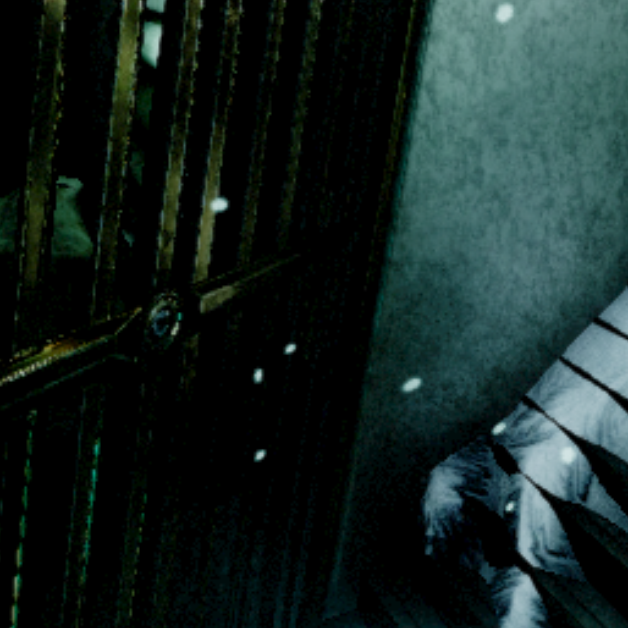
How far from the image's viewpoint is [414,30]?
7.21 ft

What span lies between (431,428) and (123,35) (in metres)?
2.02

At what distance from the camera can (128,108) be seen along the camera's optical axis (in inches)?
50.3

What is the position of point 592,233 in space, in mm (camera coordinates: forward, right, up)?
(2876, 1061, 310)

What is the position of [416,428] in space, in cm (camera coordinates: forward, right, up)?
(287, 37, -38)

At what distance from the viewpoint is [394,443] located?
285 cm

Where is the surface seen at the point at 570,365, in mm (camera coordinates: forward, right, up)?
(3002, 988, -181)

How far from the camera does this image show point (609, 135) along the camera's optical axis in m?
2.72

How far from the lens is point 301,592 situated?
2.92 metres

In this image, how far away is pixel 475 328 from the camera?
2802mm

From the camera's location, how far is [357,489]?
2.86 m

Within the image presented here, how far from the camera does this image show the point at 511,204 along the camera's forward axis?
264 centimetres

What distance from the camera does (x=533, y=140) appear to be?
257 centimetres

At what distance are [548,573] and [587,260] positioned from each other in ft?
3.56

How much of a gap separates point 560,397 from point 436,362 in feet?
1.78
